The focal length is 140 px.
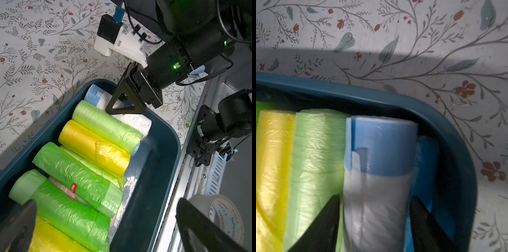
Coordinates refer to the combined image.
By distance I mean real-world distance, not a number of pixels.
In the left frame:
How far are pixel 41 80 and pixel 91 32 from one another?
25.4cm

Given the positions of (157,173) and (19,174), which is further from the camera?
(157,173)

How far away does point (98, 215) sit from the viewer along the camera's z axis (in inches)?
8.25

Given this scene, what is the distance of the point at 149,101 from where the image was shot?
0.770 ft

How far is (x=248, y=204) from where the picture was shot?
43.7 centimetres

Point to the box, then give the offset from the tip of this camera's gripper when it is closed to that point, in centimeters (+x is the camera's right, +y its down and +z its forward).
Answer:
(154, 174), offset (7.6, 5.2, 23.7)

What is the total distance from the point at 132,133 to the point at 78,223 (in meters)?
0.157

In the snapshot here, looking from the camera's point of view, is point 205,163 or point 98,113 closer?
point 98,113

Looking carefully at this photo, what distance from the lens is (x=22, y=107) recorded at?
286 millimetres

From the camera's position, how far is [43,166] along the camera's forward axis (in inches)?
7.68

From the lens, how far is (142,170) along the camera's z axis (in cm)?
34.8

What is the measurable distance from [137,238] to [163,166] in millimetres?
140

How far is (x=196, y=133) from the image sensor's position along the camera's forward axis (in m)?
0.458

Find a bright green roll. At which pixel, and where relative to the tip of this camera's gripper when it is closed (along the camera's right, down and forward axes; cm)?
(76, 208), offset (-5.8, 6.3, 10.2)

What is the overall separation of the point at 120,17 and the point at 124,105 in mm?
132

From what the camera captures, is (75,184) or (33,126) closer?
(75,184)

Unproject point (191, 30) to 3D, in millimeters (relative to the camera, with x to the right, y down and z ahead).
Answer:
(74, -103, 176)

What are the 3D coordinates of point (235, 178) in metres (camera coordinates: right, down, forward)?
(0.310, 0.140, 0.460)

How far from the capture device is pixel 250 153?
1.734 ft
